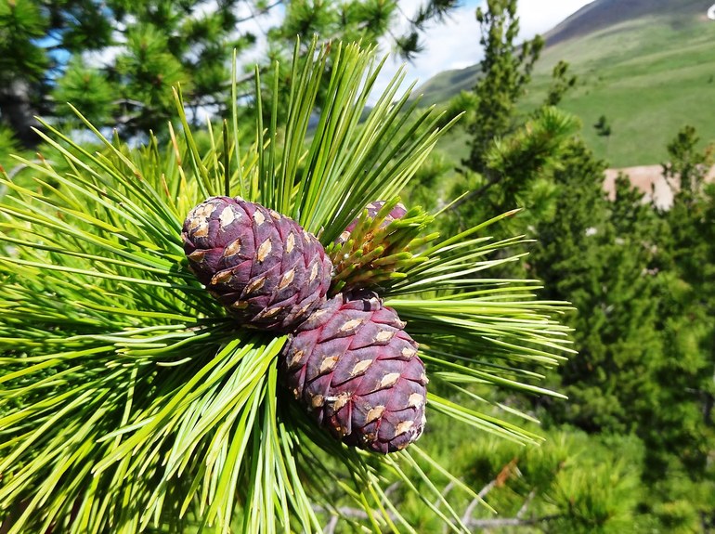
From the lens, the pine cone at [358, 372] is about 24.1 cm away.
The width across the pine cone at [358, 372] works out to 5.0 cm.
